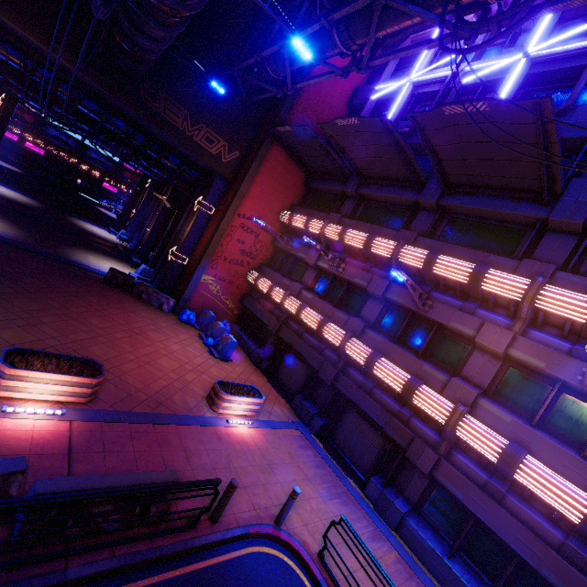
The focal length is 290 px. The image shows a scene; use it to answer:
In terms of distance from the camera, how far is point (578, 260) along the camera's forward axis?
9.27 m

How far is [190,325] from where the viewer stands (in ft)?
59.3

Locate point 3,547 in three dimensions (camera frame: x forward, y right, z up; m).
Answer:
(4.60, -4.55, -3.97)

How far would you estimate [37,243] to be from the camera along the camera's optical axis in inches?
696

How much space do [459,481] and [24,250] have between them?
22.1m

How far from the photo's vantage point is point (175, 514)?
236 inches

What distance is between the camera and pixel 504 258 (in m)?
10.4

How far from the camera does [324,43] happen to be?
1120 centimetres

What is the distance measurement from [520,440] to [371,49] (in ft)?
46.6

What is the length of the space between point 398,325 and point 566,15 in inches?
571

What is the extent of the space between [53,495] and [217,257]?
1551 cm

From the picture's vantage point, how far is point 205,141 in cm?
1780

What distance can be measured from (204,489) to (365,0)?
44.7ft

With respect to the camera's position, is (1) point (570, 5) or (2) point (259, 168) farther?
(2) point (259, 168)

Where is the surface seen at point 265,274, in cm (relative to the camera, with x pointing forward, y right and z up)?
(2005, -191, 128)

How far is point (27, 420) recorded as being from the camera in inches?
267

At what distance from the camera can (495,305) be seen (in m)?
10.5

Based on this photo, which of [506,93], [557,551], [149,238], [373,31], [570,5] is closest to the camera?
[570,5]

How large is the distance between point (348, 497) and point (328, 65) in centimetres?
1632

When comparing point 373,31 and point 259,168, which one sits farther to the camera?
point 259,168

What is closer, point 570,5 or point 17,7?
point 570,5

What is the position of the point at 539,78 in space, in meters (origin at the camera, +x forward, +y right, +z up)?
(11.91, 10.00, 8.73)

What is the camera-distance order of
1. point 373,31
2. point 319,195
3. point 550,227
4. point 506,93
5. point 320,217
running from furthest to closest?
point 319,195
point 320,217
point 506,93
point 550,227
point 373,31
